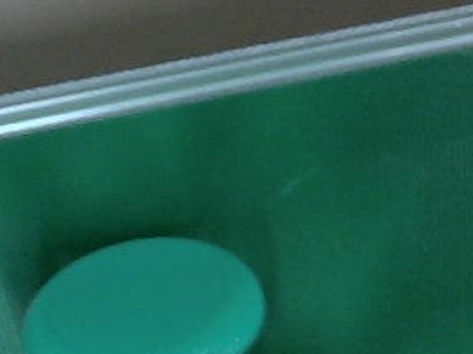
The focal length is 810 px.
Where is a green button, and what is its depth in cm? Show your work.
Location: (142, 319)
Opposite edges: (25, 321), (262, 321)
Size in pixels = 262 - 25 = 237 px
Physical size ≈ 3.9 cm
Distance from the camera = focal length * physical size / size in pixels = 810 * 3.9 / 237 = 13.3 cm
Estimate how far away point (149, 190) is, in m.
0.147
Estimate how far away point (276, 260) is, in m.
0.153
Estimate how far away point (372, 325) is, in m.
0.158
